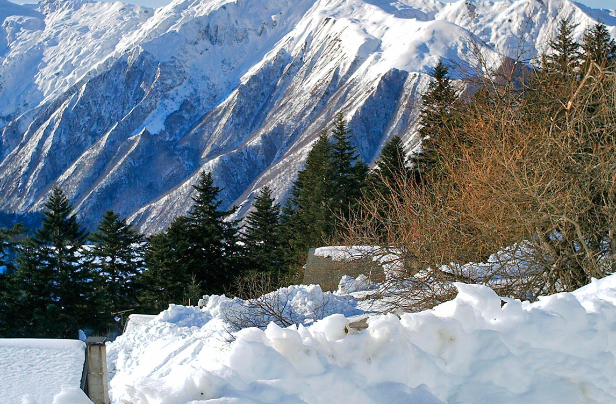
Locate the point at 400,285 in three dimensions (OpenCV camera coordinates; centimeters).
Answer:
(197, 177, 1314)

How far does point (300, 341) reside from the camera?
458cm

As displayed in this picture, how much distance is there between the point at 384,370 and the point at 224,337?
10.6 meters

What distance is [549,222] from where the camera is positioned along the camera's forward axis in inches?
469

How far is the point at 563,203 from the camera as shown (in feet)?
37.5

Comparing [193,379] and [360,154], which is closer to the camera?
[193,379]

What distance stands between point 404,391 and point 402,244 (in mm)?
9014

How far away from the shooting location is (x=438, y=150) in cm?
2135

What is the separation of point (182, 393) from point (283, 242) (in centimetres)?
4000

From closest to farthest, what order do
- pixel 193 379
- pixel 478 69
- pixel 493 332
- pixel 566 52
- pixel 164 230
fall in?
pixel 193 379 → pixel 493 332 → pixel 478 69 → pixel 566 52 → pixel 164 230

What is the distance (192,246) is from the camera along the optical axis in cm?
3964

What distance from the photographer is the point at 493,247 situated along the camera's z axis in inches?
509

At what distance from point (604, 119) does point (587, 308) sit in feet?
26.3

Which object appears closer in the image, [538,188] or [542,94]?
[538,188]

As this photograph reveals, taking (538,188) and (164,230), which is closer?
(538,188)

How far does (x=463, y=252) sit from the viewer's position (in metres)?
13.2

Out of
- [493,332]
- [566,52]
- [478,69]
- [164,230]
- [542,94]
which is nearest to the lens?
[493,332]

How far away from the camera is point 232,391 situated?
4127 mm

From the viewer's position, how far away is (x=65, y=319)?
37541mm

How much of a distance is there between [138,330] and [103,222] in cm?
2656

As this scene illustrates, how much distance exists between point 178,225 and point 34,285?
908 centimetres

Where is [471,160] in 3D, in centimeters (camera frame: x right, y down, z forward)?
(360, -92, 1342)

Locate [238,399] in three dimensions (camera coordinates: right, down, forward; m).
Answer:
(-0.45, 1.28, 4.02)
